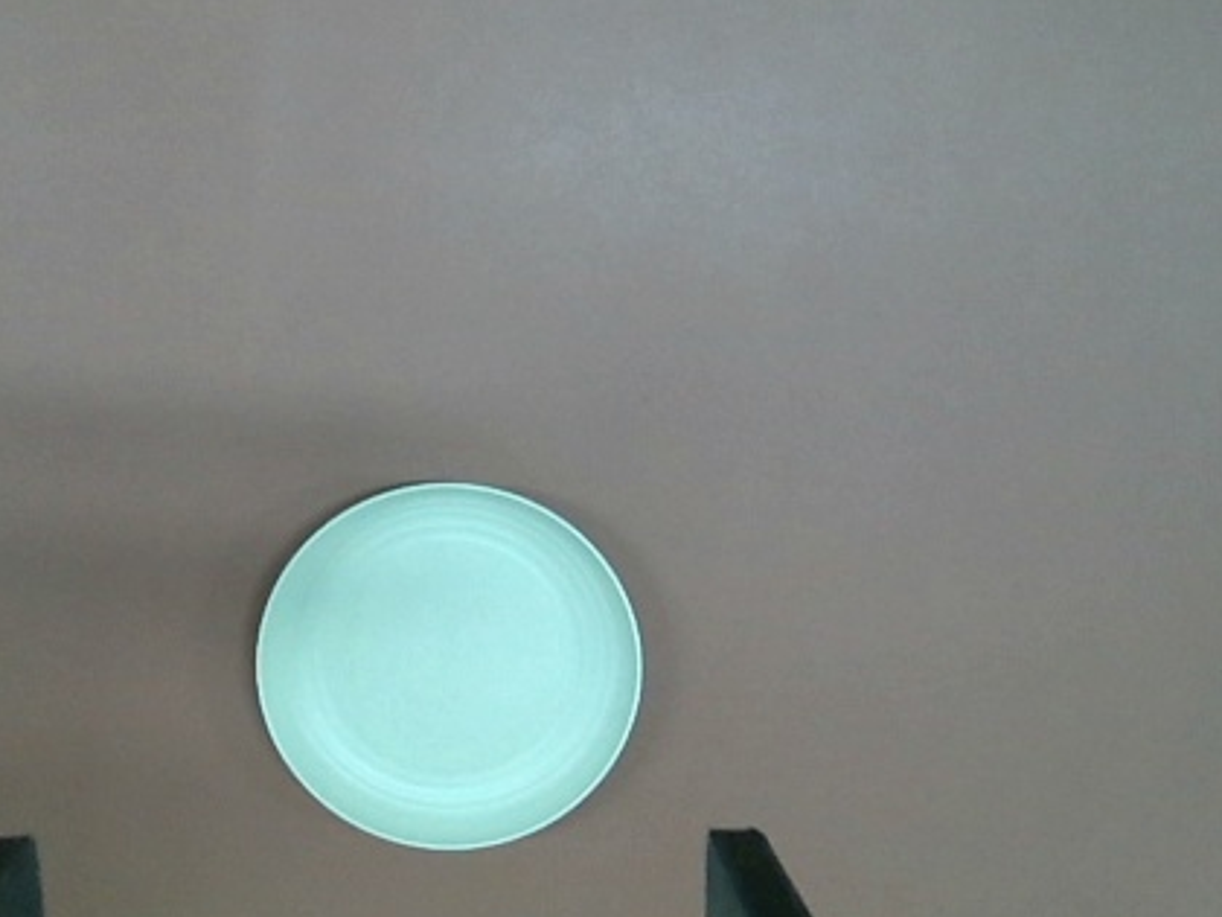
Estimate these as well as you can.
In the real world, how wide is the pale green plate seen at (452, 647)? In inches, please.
Roughly 8.7 in
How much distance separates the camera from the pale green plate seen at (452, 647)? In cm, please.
Roughly 66.5 cm
